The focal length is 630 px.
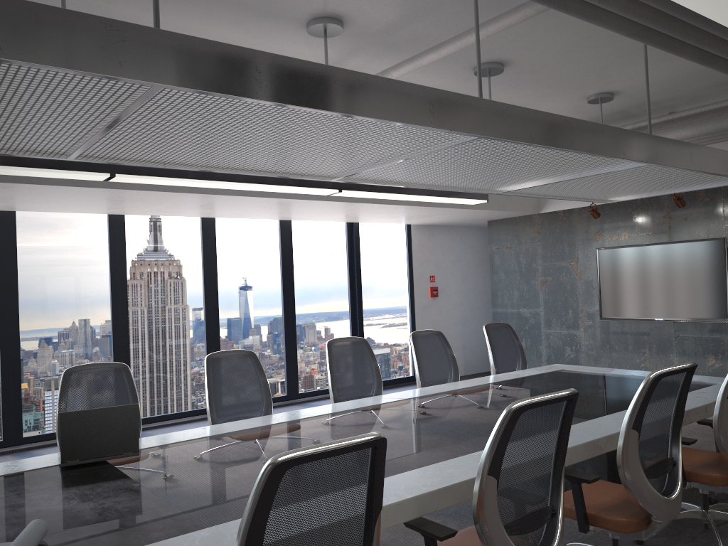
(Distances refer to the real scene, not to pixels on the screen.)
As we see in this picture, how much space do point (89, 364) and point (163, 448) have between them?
0.99 meters

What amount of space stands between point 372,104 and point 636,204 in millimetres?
6317

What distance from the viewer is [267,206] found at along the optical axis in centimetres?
715

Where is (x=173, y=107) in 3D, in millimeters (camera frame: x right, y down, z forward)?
(-751, -653, 2490)

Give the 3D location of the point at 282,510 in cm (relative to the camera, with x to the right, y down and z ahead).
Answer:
(-23, 66, 175)

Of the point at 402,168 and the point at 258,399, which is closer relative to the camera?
the point at 402,168

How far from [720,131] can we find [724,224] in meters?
2.02

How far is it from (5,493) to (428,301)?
26.4ft

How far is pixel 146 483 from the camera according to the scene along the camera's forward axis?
9.19ft

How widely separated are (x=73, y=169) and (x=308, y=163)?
71.5 inches

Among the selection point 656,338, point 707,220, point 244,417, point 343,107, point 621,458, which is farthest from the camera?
point 656,338

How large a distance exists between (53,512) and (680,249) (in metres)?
7.14

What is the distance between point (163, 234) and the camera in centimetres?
781

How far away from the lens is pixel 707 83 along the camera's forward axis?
595cm

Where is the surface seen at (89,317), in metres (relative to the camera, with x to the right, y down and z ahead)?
(-3.15, 0.51, 7.24)

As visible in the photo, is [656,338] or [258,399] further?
[656,338]

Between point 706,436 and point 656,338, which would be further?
point 656,338

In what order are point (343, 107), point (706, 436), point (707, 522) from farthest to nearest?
1. point (706, 436)
2. point (707, 522)
3. point (343, 107)

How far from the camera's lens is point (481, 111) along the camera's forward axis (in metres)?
3.13

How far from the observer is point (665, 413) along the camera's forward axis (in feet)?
10.0

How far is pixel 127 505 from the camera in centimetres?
251

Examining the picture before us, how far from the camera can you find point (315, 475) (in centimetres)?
178

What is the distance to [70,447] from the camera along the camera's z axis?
10.2ft
